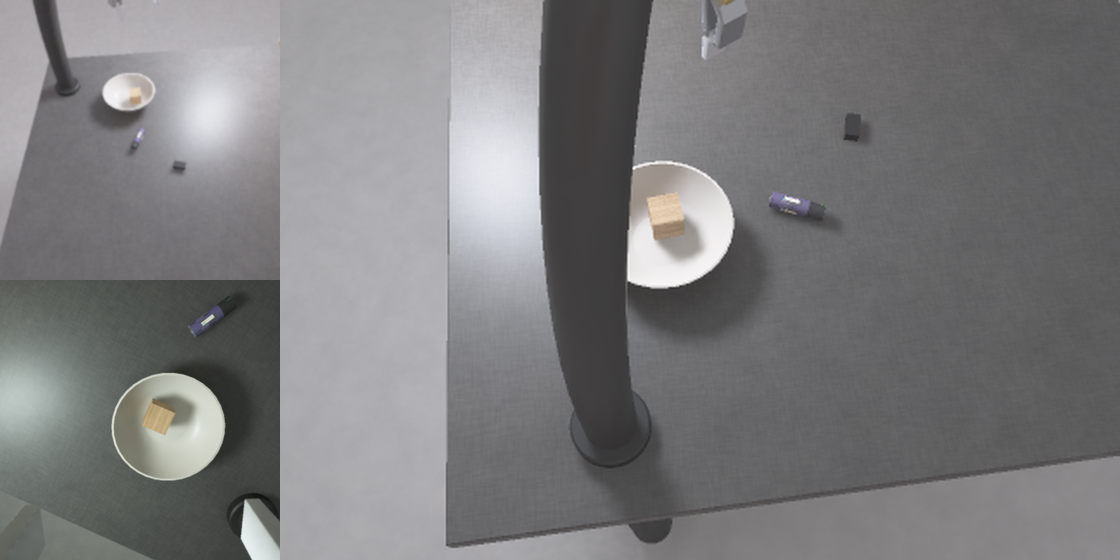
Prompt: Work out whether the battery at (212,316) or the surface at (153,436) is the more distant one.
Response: The surface at (153,436).

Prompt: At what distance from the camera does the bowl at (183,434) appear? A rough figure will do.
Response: Approx. 0.45 m.

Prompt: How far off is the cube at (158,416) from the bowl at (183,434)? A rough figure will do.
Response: Approx. 0.07 m.

